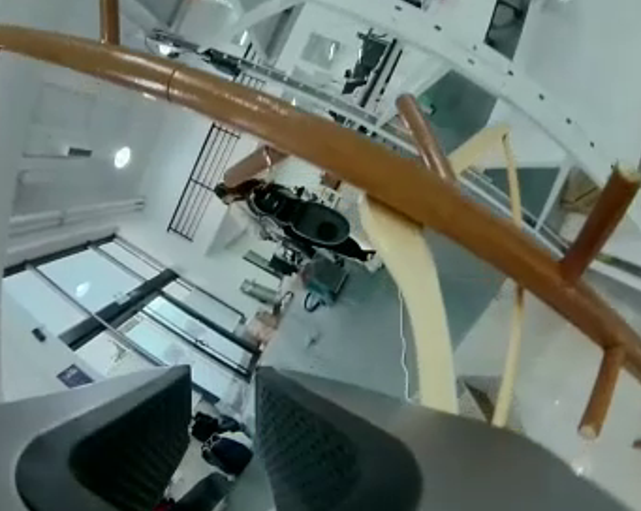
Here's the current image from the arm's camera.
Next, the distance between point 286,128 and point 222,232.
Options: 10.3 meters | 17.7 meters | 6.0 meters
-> 6.0 meters
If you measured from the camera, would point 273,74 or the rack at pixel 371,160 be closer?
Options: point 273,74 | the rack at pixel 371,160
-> the rack at pixel 371,160
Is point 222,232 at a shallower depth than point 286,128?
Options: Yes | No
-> No
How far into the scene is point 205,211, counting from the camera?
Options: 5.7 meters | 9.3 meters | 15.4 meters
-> 5.7 meters
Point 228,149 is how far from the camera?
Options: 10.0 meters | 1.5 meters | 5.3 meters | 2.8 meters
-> 5.3 meters
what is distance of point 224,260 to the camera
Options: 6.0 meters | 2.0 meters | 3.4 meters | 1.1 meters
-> 6.0 meters
